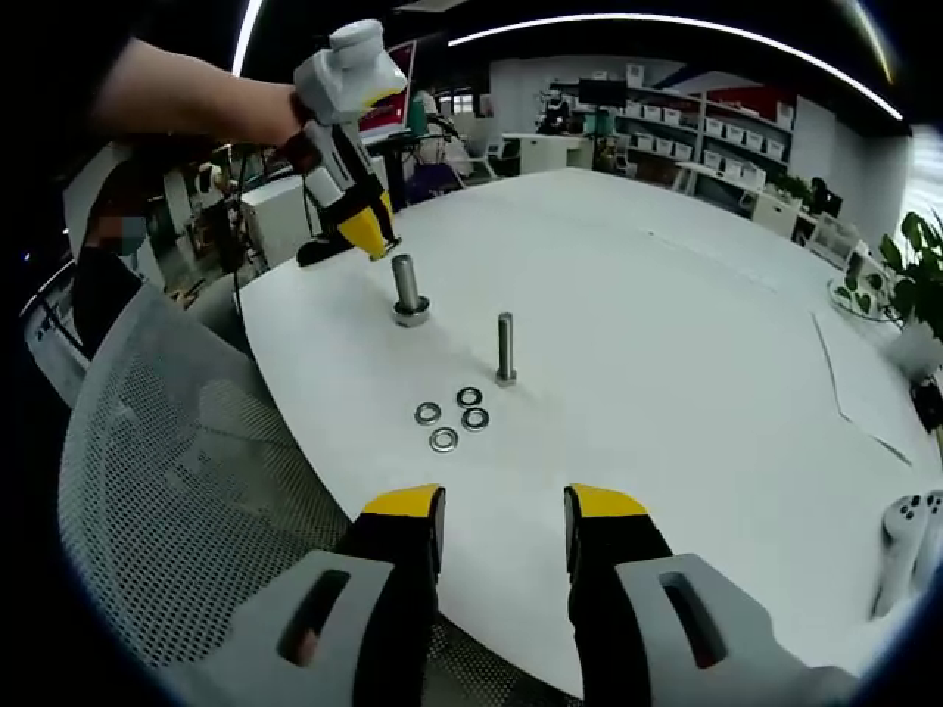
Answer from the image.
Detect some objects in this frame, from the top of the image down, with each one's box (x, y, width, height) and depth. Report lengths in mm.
metal bolt: [495, 312, 22, 75], 233 mm
metal washer: [429, 427, 29, 27], 205 mm

